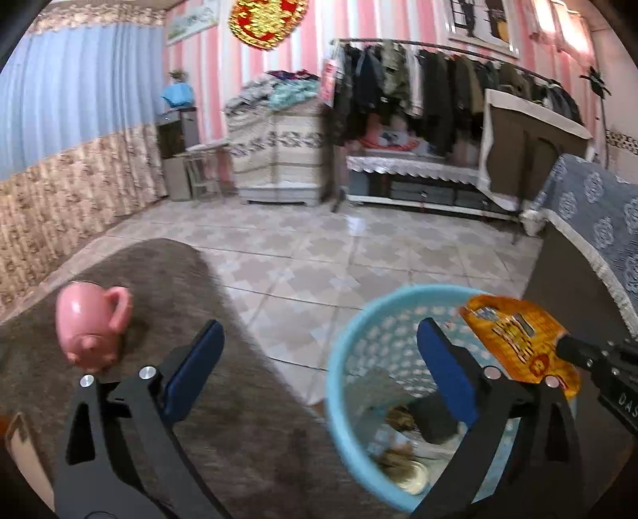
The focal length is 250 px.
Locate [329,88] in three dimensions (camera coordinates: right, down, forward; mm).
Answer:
(74, -1102, 1383)

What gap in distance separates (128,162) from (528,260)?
11.566 feet

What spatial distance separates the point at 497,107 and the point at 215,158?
8.068 ft

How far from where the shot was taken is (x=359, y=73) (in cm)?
128.1

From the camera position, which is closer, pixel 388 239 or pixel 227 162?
pixel 388 239

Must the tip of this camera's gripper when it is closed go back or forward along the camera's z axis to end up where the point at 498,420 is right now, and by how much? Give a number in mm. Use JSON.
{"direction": "back", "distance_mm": 88}

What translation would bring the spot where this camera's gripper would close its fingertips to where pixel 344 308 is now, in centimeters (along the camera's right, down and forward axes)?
(10.1, 17.7, 81.1)

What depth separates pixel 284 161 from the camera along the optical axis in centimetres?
174.6

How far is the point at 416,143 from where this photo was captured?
5.926ft

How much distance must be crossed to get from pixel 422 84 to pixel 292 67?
1192mm

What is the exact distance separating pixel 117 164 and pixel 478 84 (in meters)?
3.170

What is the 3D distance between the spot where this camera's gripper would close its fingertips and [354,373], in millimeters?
116

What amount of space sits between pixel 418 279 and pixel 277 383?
1.020m

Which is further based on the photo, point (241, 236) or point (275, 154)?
point (275, 154)

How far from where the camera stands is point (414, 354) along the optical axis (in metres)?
0.287

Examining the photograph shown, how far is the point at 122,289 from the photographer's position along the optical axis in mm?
180

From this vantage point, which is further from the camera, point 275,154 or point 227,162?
point 227,162

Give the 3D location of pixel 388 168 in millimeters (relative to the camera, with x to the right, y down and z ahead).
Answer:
(505, -620, 1674)

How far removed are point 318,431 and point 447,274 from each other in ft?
3.724

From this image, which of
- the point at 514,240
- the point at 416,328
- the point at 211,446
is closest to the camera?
the point at 211,446

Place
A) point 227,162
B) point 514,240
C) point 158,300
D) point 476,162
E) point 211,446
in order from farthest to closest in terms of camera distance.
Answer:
point 227,162 → point 476,162 → point 514,240 → point 158,300 → point 211,446

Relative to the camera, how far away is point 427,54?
3.758 ft

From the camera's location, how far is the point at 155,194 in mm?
2308

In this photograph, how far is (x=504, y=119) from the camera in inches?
40.11

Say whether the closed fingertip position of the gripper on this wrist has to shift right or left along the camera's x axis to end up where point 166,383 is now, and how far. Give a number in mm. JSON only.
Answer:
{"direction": "left", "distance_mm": 49}

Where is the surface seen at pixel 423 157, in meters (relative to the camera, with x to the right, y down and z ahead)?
(0.833, -0.768, 1.729)

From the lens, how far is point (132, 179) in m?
1.977
